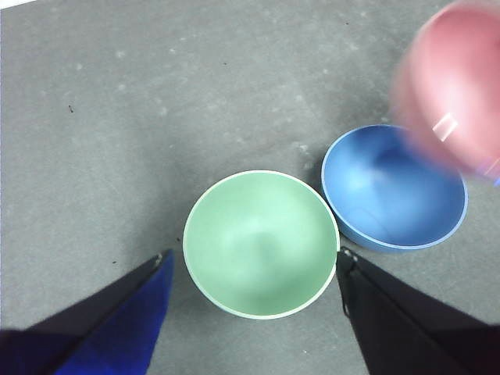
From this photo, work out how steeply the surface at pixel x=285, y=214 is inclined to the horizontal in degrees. 62 deg
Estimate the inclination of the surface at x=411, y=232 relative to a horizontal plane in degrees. 53 deg
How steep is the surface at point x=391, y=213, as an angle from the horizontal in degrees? 17 deg
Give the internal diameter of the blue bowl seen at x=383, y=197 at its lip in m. 0.14 m
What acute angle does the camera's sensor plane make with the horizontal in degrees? 30 deg
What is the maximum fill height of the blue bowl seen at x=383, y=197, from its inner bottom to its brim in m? 0.07 m
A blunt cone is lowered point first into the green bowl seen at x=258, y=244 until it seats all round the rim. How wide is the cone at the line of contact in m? 0.14 m
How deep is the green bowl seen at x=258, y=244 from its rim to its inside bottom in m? 0.07 m
